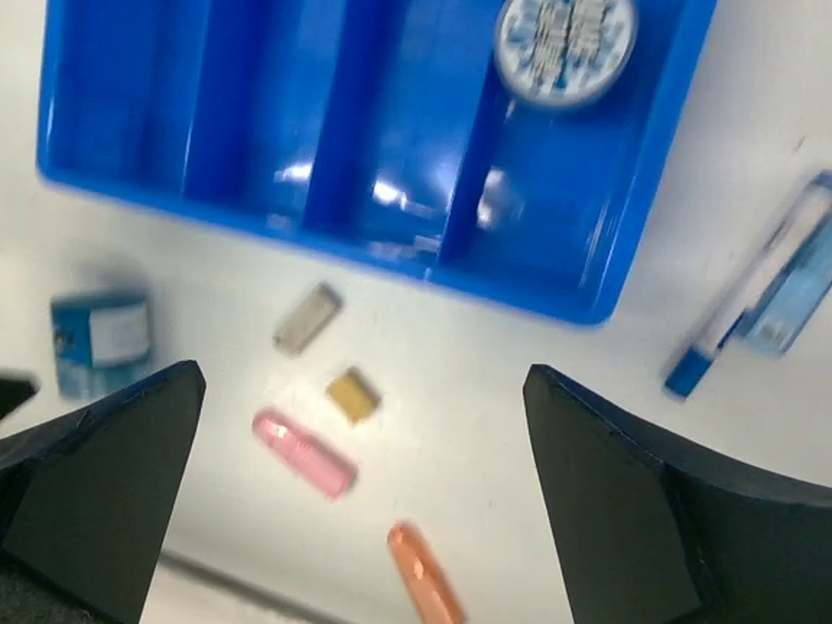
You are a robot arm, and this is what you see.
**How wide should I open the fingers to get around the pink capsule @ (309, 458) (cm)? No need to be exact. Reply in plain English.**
The estimated width of the pink capsule @ (309, 458) is 3 centimetres.

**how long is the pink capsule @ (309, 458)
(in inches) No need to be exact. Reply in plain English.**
The overall length of the pink capsule @ (309, 458) works out to 3 inches.

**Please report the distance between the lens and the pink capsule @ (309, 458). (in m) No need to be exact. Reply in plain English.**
Seen from the camera, the pink capsule @ (309, 458) lies at a depth of 0.41 metres.

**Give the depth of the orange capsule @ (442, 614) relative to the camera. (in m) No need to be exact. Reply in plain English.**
The camera is separated from the orange capsule @ (442, 614) by 0.40 metres.

